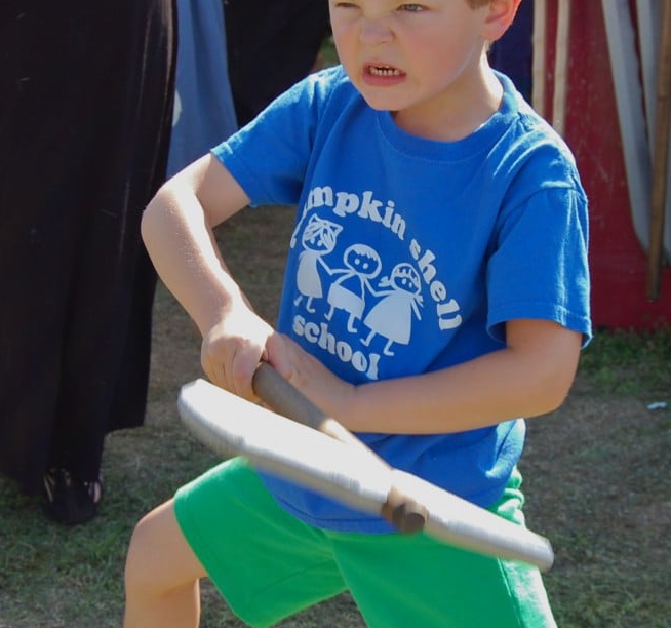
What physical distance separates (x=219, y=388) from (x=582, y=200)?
0.53m

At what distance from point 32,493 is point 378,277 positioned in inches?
67.0

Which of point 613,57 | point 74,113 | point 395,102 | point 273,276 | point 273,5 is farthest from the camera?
point 273,5

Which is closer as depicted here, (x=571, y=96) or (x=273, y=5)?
(x=571, y=96)

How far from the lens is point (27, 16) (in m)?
3.00

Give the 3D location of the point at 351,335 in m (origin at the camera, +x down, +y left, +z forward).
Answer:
(0.03, -0.02, 1.84)

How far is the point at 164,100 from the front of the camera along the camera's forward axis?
3212 millimetres

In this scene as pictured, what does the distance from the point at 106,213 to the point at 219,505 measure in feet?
4.19

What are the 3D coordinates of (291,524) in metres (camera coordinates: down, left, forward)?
(0.28, 0.06, 1.96)

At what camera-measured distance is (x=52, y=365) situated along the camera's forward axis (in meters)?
3.21

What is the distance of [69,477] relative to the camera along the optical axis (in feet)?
11.0

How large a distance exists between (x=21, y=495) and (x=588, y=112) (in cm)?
220

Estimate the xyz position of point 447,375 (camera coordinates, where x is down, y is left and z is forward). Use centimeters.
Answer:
(7, -13, 170)

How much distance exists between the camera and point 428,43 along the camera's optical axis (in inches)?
66.4

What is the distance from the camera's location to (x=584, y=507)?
11.6 feet

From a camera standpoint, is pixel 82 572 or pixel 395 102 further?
pixel 82 572

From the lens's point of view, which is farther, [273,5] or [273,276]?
[273,5]

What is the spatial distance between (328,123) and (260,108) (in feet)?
15.4

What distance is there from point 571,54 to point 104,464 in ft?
6.57

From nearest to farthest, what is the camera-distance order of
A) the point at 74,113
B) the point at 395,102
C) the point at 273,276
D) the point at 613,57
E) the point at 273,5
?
the point at 395,102
the point at 74,113
the point at 613,57
the point at 273,276
the point at 273,5

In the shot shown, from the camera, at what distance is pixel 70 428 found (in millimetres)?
3324

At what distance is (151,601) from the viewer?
215 cm

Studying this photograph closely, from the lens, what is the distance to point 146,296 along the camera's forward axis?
3420 mm
